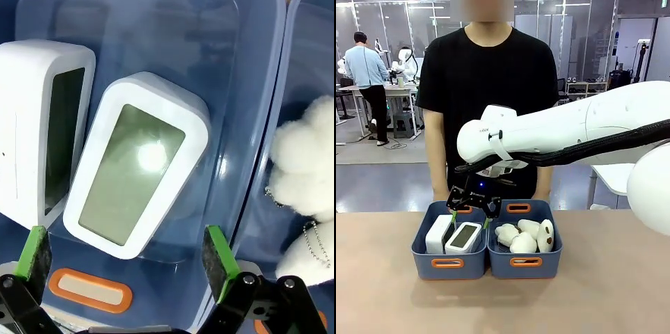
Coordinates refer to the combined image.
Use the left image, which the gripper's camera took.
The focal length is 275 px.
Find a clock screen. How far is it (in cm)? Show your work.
Location: (134, 171)
Opposite edges: (100, 163), (154, 190)
Size in pixels = √((154 − 100)² + (190 − 163)²) = 60 px
Real size ≈ 4.0 cm
Depth = focal length × real size ÷ size in pixels = 275 × 4.0 ÷ 60 = 18.3 cm
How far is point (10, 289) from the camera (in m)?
0.081
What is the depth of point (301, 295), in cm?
8.0
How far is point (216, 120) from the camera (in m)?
0.204
